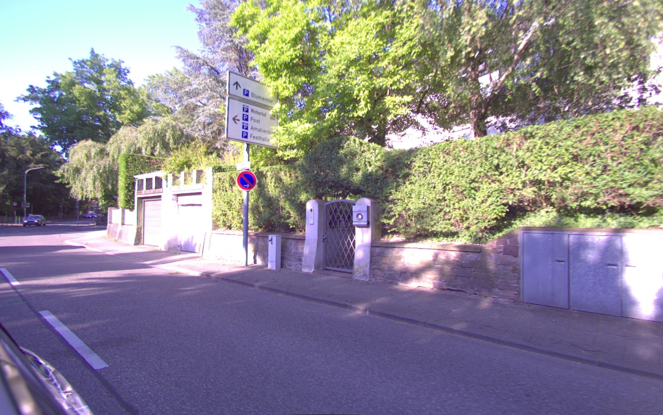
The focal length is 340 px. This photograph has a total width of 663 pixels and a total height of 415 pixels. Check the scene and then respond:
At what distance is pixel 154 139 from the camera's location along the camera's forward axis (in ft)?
63.6

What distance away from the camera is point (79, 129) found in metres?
33.1

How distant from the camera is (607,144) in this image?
5384 millimetres

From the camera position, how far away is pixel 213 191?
12.6 m

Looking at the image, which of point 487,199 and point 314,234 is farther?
point 314,234

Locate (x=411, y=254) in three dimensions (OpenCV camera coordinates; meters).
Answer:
(1.78, 0.97, 7.21)

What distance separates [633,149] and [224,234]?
10749 mm

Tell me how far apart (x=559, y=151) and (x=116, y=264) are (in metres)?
13.1

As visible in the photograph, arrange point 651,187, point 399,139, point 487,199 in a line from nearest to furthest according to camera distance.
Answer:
point 651,187 → point 487,199 → point 399,139

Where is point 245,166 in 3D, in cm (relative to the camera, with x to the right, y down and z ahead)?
(-331, -158, 1407)

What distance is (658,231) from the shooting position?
194 inches

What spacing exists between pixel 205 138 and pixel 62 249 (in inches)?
413

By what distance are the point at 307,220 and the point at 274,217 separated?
1.52m

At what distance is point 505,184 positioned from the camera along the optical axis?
646cm

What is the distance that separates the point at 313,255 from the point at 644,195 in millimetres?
6475

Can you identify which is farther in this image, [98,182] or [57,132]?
[57,132]

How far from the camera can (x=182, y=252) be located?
49.0ft

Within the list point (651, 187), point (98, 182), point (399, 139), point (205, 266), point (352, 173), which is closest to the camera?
point (651, 187)

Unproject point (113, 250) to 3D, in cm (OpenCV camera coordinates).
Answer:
(-1014, 204, 1643)

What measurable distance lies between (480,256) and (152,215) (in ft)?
51.2

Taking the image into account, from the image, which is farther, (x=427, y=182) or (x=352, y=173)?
(x=352, y=173)

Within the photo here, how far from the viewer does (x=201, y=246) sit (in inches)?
503

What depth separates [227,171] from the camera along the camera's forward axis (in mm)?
13025
